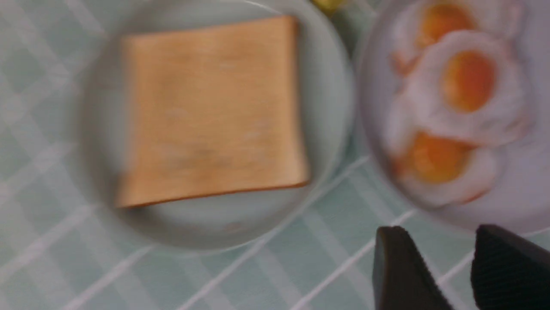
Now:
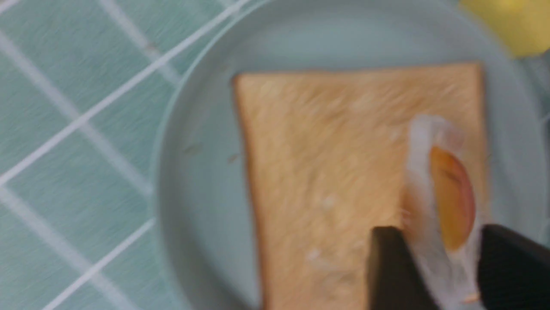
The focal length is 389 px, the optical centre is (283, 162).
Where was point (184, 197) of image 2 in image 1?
[120, 127]
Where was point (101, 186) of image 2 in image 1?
[81, 124]
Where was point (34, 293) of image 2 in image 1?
[46, 181]
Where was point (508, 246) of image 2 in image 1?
on the gripper
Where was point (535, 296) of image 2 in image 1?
on the gripper
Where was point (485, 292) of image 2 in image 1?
on the gripper
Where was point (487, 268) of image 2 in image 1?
on the gripper
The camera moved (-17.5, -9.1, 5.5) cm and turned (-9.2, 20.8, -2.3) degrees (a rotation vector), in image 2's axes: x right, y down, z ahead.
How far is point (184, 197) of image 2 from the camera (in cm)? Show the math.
Same point in image 1: (120, 127)
Lens distortion: small
With the camera's turn undone = (120, 127) rotated by (9.2, -20.8, 2.3) degrees = (-94, 31)
Disparity in x = -94 − 184 = -278 px
Pixels from centre = -94 − 283 = -377 px
Depth = (focal length × move right − pixels from centre × move ahead) / disparity = (389 × (-17.5) − (-377) × 5.5) / (-278) = (-6807.5 − (-2073.5)) / (-278) = -4734 / (-278) = 17.0 cm
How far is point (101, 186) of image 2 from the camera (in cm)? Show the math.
Same point in image 1: (81, 124)
Lens distortion: small
With the camera's turn undone = (81, 124) rotated by (9.2, -20.8, 2.3) degrees = (-163, 19)
Disparity in x = -163 − 101 = -264 px
Pixels from centre = -163 − 283 = -446 px
Depth = (focal length × move right − pixels from centre × move ahead) / disparity = (389 × (-17.5) − (-446) × 5.5) / (-264) = (-6807.5 − (-2453)) / (-264) = -4354.5 / (-264) = 16.5 cm
